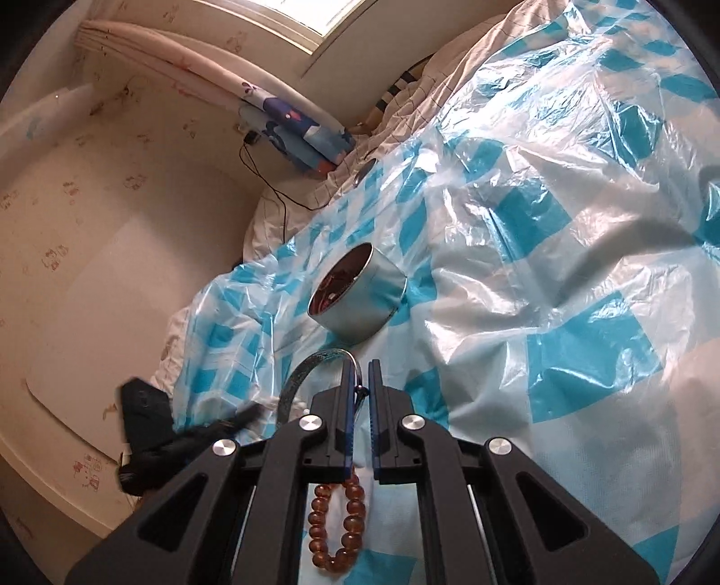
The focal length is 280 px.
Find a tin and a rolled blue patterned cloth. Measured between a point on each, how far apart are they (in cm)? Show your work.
Tin: at (360, 299), depth ≈ 24.4 cm
Rolled blue patterned cloth: at (302, 135), depth ≈ 83.7 cm
Difference in the image plane ≈ 62.1 cm
Depth difference = 83.7 - 24.4 = 59.3 cm
Distance = sqrt(difference in the image plane^2 + depth difference^2) = sqrt(62.1^2 + 59.3^2) = 85.9 cm
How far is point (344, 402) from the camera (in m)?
0.092
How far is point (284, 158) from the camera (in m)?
1.088
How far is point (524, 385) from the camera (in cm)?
10.3
